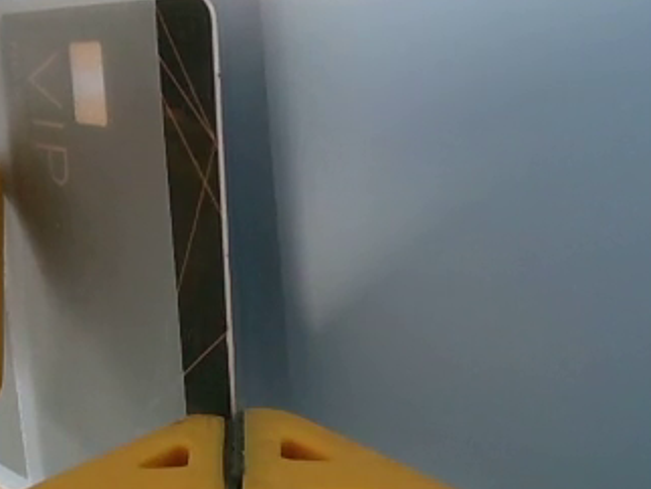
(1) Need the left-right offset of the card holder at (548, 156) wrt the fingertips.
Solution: Right: 3.0 cm
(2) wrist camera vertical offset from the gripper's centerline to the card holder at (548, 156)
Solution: Up: 3.9 cm
